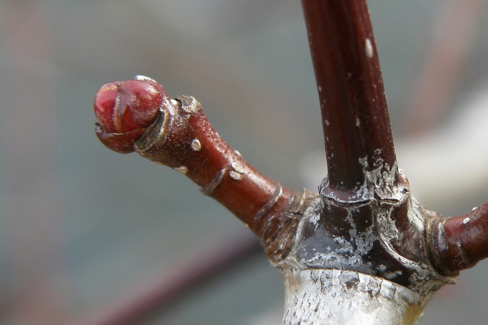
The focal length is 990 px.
Relative to the camera, the surface at 375,238 sits at a depth of 5.2 centimetres.
Relative to the camera, the branch at pixel 195,155 sits at a depth of 5.2 centimetres.
Relative to the camera, the surface at 382,287 sits at a depth of 5.0 centimetres.
Relative to the camera, the surface at 359,97 sits at a depth of 4.5 centimetres.
Relative to the camera, the surface at 359,221 sits at a depth of 5.1 centimetres.
The distance from the branch at pixel 195,155 to the surface at 382,287 is 1.2 centimetres.
The surface at 375,238 and the surface at 359,97 are 1.0 centimetres apart.
